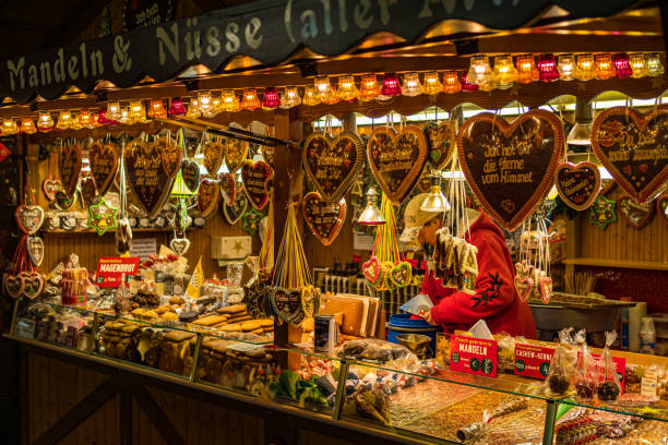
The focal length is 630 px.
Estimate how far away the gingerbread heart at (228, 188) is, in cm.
510.9
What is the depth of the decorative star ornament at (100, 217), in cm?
591.4
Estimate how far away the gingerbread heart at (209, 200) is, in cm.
518.0
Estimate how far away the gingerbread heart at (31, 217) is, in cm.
573.4
